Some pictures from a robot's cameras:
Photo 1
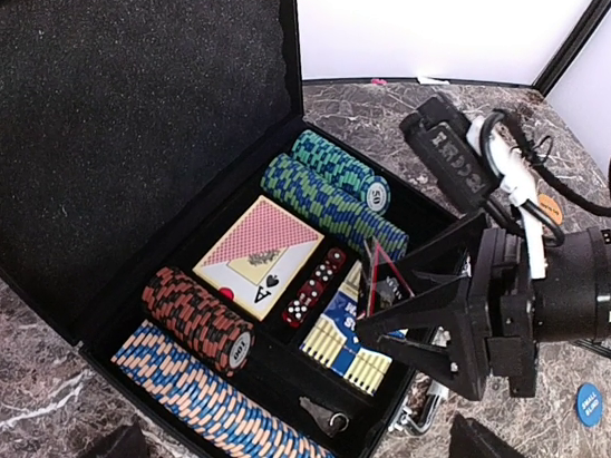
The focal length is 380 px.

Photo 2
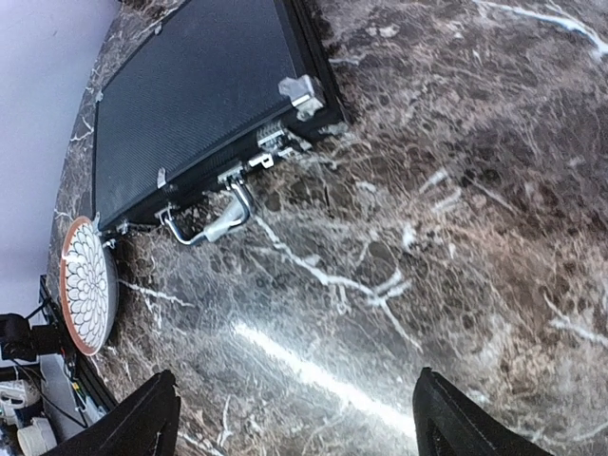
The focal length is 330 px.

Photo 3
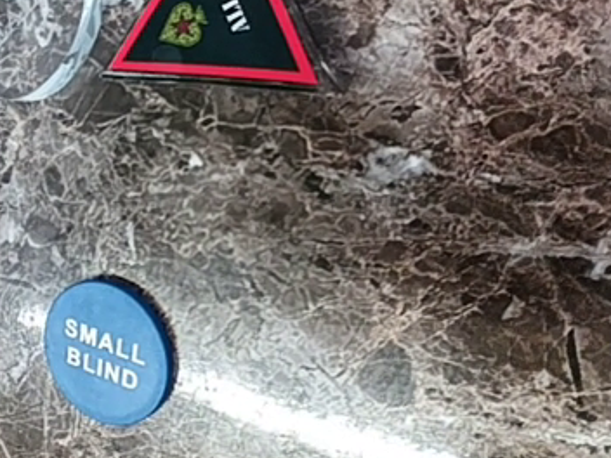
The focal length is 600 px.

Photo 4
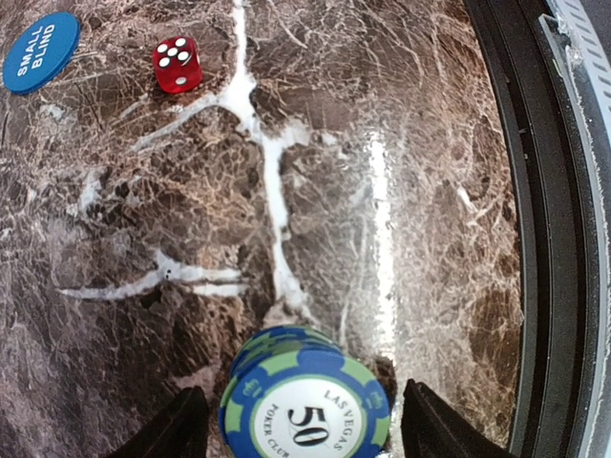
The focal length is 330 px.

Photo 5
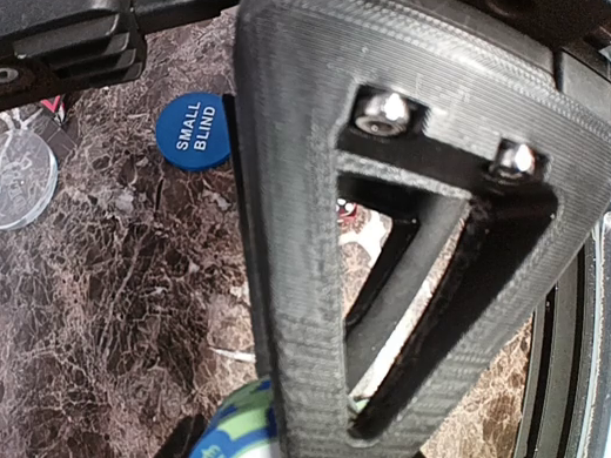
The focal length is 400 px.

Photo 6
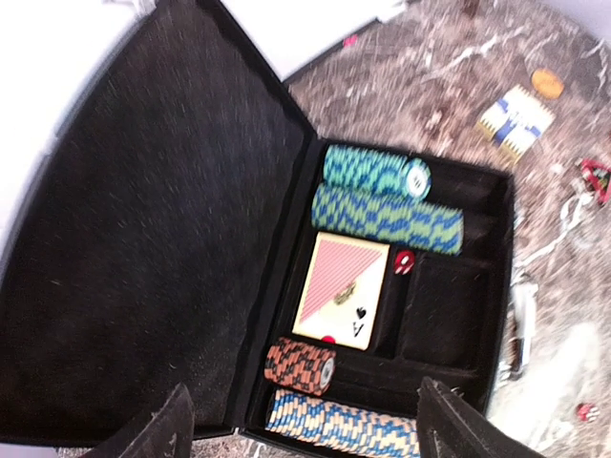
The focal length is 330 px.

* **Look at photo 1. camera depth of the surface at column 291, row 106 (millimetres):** 367
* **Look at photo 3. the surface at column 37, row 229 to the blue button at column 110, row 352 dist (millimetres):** 48
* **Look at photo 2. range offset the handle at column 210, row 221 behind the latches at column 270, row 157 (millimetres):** 66
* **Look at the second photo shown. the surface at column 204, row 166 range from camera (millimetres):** 245
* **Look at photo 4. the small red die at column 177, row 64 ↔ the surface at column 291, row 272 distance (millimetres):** 81
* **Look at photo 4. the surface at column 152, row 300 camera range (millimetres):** 102
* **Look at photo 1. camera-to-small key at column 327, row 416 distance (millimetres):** 256
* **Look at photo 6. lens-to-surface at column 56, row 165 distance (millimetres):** 125
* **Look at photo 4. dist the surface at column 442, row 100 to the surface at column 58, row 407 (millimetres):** 199
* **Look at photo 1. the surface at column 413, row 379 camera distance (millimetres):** 259
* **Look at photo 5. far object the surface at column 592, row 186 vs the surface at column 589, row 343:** surface at column 589, row 343
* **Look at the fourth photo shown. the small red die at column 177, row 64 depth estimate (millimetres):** 98
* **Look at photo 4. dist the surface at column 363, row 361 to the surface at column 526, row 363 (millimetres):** 75
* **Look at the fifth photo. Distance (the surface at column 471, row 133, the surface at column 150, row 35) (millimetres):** 245
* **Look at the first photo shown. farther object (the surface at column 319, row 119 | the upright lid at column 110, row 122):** surface at column 319, row 119
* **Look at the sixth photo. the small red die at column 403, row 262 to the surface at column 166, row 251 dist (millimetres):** 198
